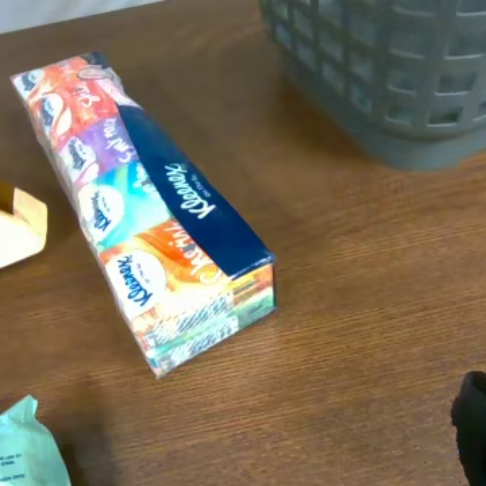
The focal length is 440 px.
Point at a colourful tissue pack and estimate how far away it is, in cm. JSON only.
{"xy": [184, 258], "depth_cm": 20.7}
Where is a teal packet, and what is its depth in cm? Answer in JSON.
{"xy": [29, 465], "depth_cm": 17.8}
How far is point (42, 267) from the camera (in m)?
0.284
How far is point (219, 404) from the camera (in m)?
0.216
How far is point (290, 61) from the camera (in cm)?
36.8
